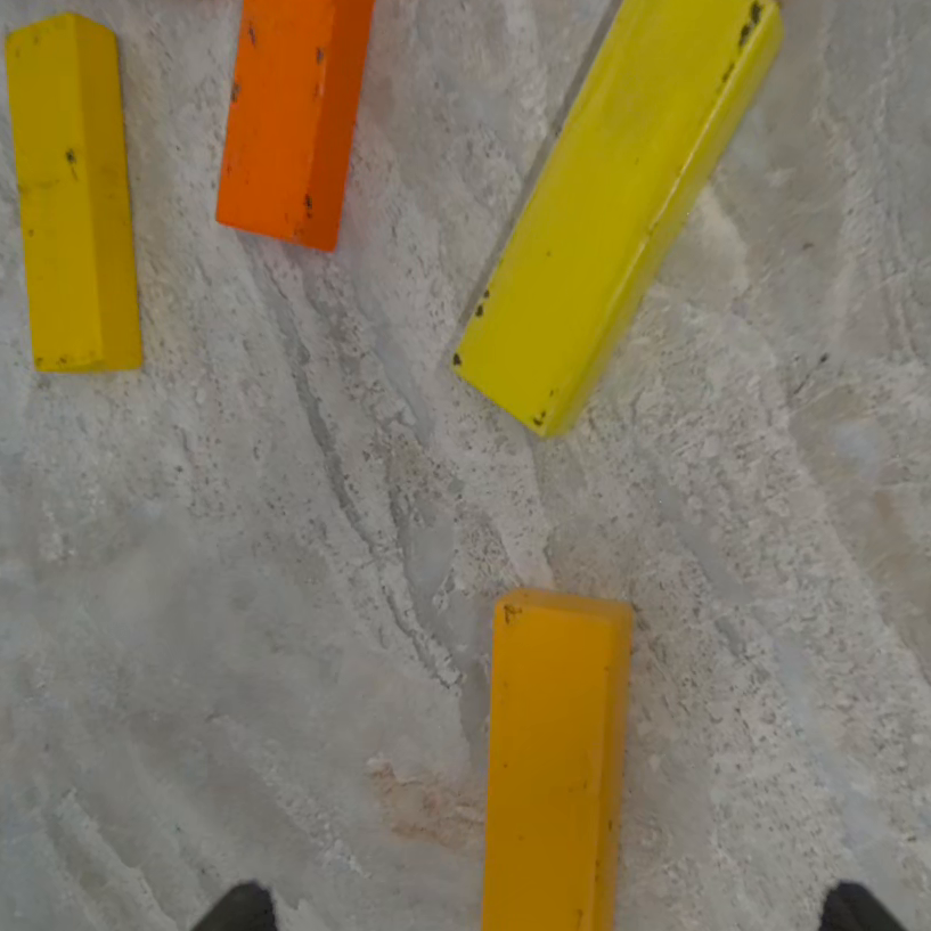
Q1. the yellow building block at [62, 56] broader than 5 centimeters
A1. no

